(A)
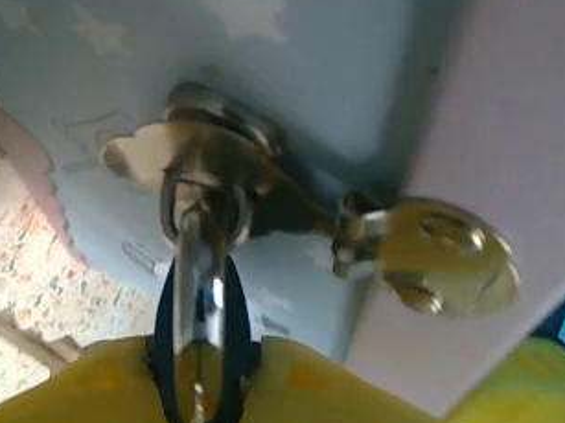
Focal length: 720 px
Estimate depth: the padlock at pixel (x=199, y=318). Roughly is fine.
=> 77 millimetres
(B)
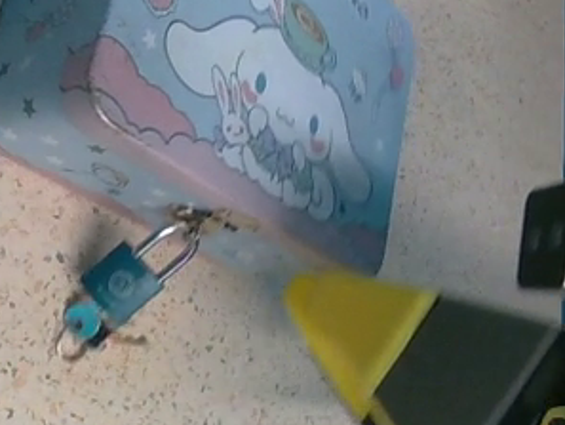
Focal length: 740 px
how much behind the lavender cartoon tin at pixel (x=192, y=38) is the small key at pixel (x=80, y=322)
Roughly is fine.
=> 48 millimetres
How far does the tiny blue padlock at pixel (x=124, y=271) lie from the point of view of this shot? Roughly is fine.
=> 287 millimetres
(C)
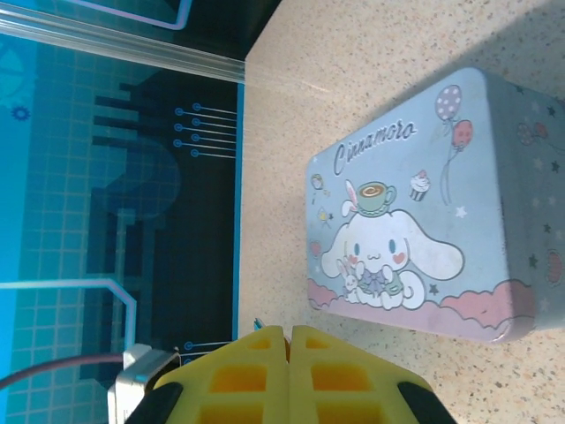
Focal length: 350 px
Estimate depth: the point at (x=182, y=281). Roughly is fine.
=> 756 millimetres
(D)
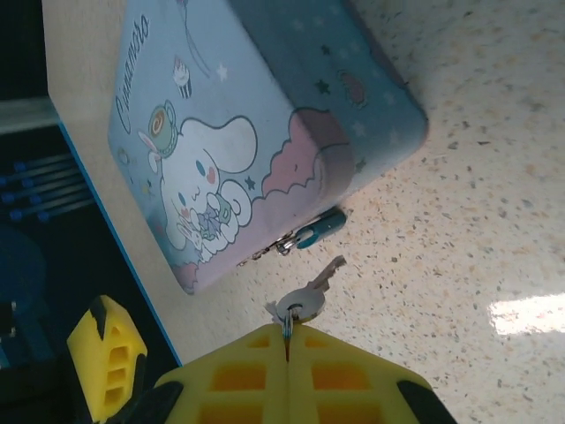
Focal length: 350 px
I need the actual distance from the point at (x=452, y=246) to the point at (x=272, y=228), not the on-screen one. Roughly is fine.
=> 89 millimetres
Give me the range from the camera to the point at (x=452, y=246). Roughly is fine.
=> 163 millimetres
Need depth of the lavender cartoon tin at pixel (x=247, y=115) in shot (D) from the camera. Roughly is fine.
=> 122 millimetres
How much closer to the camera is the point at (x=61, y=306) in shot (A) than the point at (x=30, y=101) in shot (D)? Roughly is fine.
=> 538 millimetres
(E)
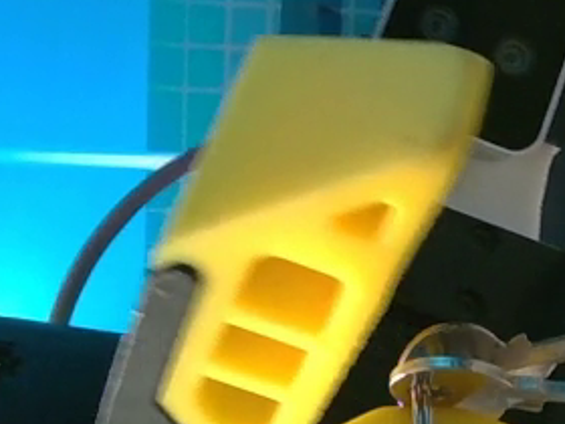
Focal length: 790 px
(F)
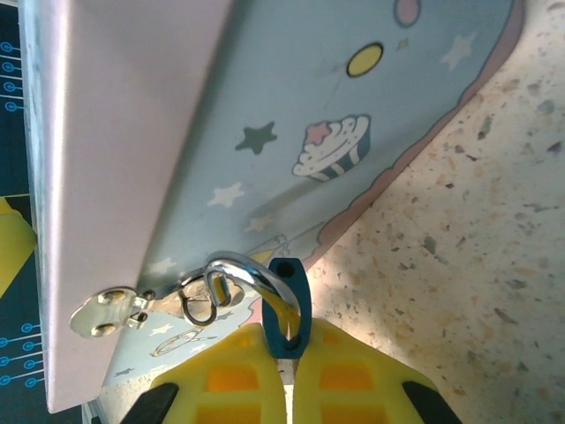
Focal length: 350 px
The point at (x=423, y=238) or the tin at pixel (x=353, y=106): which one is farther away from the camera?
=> The point at (x=423, y=238)
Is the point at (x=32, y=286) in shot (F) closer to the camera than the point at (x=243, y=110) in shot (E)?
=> No
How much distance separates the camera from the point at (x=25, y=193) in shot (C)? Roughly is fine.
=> 653 millimetres
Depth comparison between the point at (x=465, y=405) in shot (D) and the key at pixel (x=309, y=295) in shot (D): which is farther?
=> The point at (x=465, y=405) in shot (D)
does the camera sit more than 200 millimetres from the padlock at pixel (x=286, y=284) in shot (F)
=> No
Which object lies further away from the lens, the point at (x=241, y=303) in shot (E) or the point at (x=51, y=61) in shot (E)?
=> The point at (x=51, y=61) in shot (E)
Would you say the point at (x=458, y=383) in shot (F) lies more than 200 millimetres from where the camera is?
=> No
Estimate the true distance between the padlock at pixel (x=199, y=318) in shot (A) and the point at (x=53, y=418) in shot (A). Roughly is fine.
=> 18 millimetres
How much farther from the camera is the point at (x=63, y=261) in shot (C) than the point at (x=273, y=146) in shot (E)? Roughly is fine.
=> 583 millimetres
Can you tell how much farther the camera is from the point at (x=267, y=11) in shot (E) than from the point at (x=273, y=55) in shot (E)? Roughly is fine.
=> 588 millimetres
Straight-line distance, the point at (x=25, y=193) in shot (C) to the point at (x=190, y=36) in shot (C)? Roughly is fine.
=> 456 millimetres
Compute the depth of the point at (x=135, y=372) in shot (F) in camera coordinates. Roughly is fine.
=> 130 millimetres
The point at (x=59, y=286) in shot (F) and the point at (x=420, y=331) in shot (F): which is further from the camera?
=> The point at (x=420, y=331) in shot (F)
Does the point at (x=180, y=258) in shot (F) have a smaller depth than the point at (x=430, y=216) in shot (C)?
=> Yes
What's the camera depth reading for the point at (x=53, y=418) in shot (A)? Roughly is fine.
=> 72 millimetres
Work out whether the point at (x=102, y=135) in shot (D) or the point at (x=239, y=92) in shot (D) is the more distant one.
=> The point at (x=102, y=135) in shot (D)
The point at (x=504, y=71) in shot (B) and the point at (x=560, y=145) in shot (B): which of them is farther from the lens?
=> The point at (x=560, y=145) in shot (B)
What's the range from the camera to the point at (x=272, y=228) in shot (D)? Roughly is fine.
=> 135 millimetres
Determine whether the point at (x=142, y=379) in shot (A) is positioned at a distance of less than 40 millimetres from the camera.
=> No
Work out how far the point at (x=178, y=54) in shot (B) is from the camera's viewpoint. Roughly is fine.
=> 232 millimetres
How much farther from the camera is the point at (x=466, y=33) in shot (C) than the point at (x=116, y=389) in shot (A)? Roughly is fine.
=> 173 millimetres
